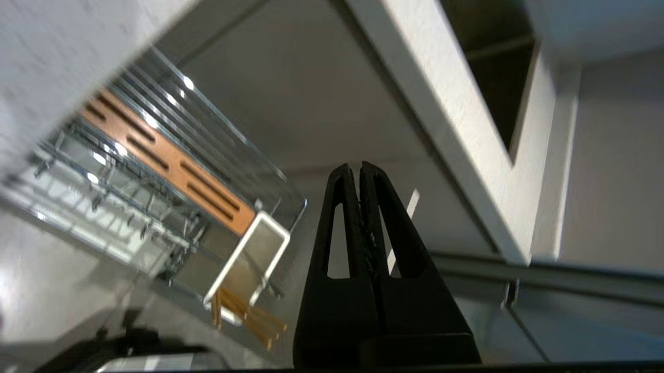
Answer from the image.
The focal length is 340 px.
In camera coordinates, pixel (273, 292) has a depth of 57.4 centimeters.
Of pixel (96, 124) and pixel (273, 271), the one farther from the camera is pixel (273, 271).
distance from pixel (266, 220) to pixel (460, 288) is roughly 45.0 centimeters
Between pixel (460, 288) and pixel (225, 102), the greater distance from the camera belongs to pixel (460, 288).
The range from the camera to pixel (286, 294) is 56.5 centimeters.
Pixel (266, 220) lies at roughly 57.8 centimeters from the camera.
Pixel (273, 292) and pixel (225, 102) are 35.0 centimeters apart.
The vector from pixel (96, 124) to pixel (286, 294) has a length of 37.1 centimeters.
